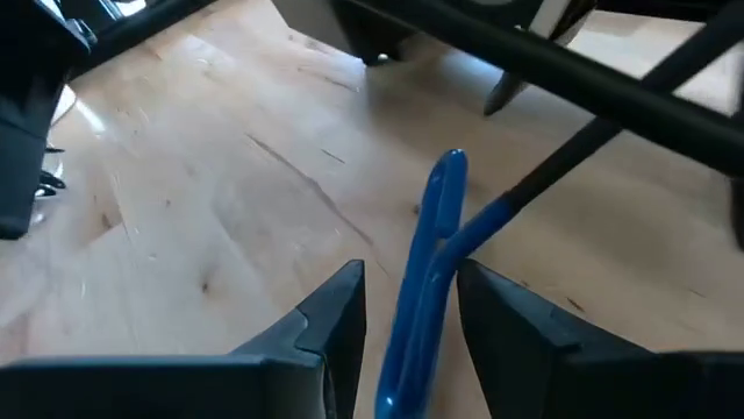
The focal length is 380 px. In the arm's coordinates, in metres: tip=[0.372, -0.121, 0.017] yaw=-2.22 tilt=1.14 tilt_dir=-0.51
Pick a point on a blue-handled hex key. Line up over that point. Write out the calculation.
Blue-handled hex key: pixel (424, 268)
Going straight down, the gripper lands at: (419, 287)
Gap right in the picture ≈ 0.001 m
Gap up in the picture ≈ 0.010 m
Picture right, in the arm's axes = (cos(yaw), sin(yaw)) = (cos(-2.22), sin(-2.22)) = (-0.605, -0.797)
Picture up, in the arm's axes = (-sin(yaw), cos(yaw)) = (0.797, -0.605)
Move = gap right * picture right + gap up * picture up = 0.001 * (-0.605, -0.797) + 0.010 * (0.797, -0.605) = (0.007, -0.007) m
Target = tip + move = (0.372, -0.121) + (0.007, -0.007) = (0.379, -0.128) m
Length of the move = sqrt(0.007^2 + (-0.007)^2) = 0.010 m
Already lined up (within 0.02 m)? 0.010 < 0.02, so yes
